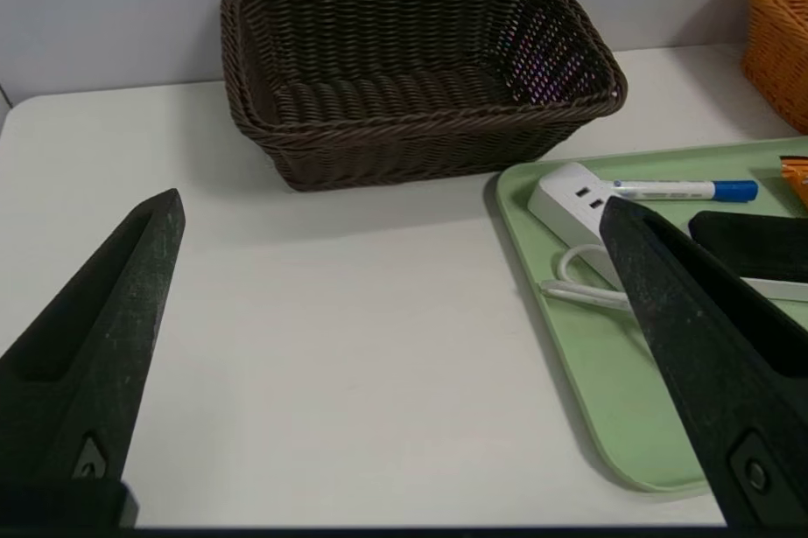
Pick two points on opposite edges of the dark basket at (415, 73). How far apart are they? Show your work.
Real size ~ 29.3 cm
Opposite edges: (227, 88), (612, 56)
Size in pixels = sqrt((612 - 227)**2 + (88 - 56)**2) = 386 px
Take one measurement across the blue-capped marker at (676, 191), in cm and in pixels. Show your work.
Real size ~ 12.4 cm
Opposite edges: (612, 191), (757, 191)
Size in pixels = 757 - 612 = 145 px
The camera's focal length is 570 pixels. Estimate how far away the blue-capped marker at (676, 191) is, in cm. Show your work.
Distance from the camera = focal length * real size / size in pixels = 570 * 12.4 / 145 = 48.7 cm
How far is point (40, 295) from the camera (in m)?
0.409
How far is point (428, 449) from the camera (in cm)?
34.8
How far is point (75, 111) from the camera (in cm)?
53.2
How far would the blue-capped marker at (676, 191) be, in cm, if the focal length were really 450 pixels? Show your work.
Distance from the camera = focal length * real size / size in pixels = 450 * 12.4 / 145 = 38.5 cm
